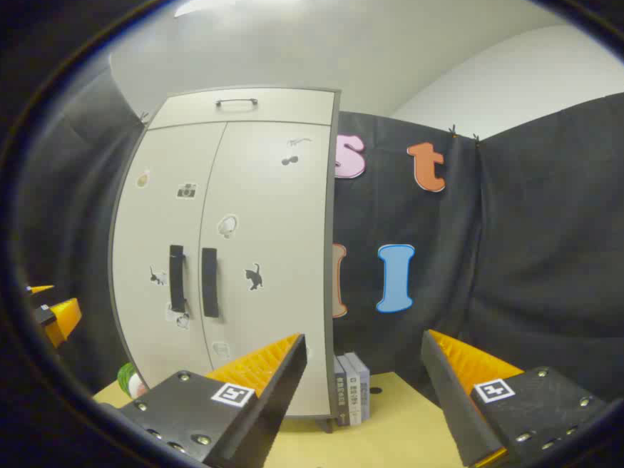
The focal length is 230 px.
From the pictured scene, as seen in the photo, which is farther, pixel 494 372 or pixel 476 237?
pixel 476 237

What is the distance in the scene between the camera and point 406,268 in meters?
0.85

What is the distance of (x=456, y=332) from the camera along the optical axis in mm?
843

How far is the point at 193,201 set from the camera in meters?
0.44

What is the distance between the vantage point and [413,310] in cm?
83.8

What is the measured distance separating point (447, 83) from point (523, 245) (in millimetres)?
1745

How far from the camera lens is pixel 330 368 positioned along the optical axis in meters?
0.43

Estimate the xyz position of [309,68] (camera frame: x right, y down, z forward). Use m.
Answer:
(-0.138, -1.736, 1.628)

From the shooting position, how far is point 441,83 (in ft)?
4.66

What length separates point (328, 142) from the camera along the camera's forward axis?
503 mm

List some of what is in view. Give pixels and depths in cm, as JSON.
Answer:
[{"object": "cabinet", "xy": [275, 206], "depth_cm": 46.6}]

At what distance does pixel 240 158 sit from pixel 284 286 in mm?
325

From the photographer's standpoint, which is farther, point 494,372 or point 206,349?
point 206,349

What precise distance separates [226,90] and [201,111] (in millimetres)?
106

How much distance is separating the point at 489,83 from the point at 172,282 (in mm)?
1971

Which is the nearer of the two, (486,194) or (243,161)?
(243,161)

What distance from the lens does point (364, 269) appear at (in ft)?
2.77

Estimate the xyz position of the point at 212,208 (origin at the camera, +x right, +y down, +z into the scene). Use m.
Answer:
(-0.212, -0.059, 0.449)
